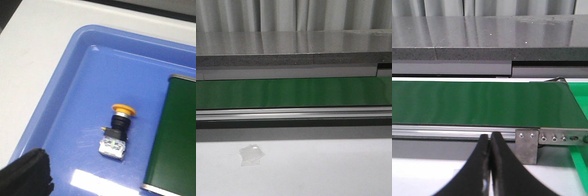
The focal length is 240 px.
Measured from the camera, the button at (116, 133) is 34 centimeters away.
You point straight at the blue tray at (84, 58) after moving 7 centimeters to the left and 0 centimeters up.
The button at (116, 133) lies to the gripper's left.
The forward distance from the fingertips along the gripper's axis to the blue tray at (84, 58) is 35 centimeters.
